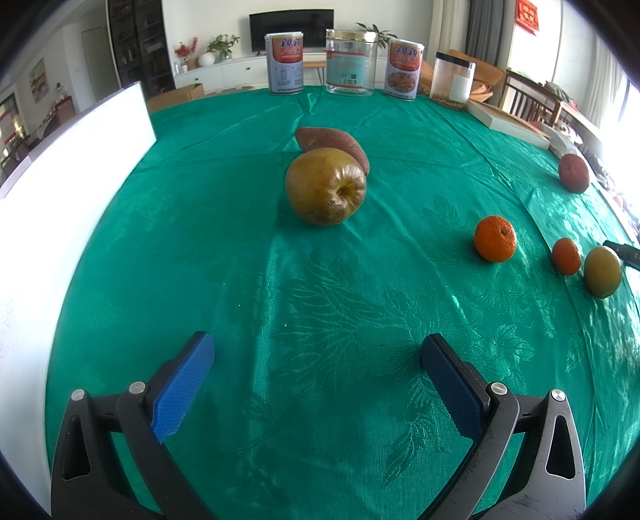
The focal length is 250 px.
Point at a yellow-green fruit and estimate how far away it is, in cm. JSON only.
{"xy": [325, 183], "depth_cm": 12.4}
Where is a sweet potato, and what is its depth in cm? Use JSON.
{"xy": [310, 138], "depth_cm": 17.5}
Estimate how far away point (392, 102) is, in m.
0.336
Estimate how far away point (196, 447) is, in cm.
7.8
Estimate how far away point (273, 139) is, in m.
0.233
